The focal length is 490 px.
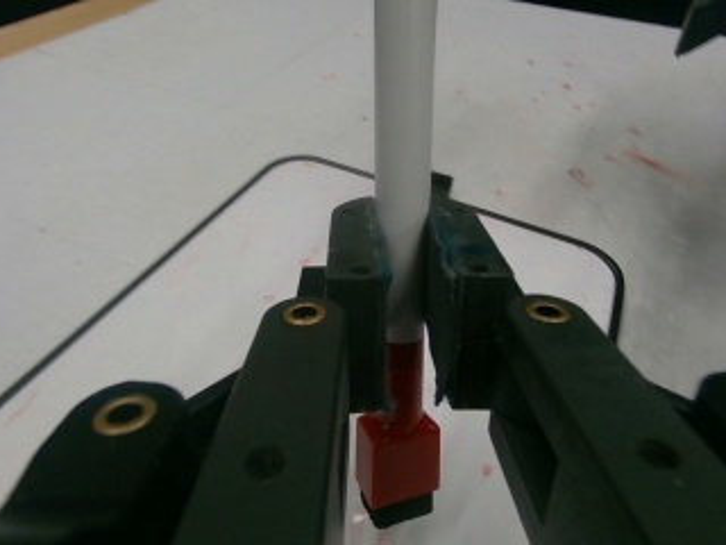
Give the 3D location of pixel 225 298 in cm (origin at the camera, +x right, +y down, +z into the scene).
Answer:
(-4.8, 0.9, 17.4)

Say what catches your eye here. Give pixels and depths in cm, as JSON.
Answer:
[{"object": "whiteboard", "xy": [234, 298], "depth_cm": 17.4}, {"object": "marker", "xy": [402, 171], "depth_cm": 8.9}]

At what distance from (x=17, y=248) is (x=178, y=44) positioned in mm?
206

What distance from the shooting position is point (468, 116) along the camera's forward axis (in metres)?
0.281

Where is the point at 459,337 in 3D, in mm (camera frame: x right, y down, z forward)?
(16, 10, 79)

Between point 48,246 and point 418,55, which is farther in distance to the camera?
point 48,246

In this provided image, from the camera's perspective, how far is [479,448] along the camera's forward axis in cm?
13.9

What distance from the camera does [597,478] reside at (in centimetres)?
4.8

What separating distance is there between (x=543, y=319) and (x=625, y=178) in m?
0.208

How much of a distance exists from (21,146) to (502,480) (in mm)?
260

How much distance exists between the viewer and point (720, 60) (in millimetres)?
360

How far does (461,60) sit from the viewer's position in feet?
1.102

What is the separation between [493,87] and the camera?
0.308 m

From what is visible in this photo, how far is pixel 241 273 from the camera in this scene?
0.183 meters

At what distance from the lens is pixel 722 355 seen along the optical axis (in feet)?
0.553

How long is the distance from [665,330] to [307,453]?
0.558 feet

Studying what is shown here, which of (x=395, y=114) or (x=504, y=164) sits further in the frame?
(x=504, y=164)

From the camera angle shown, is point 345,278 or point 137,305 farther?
point 137,305
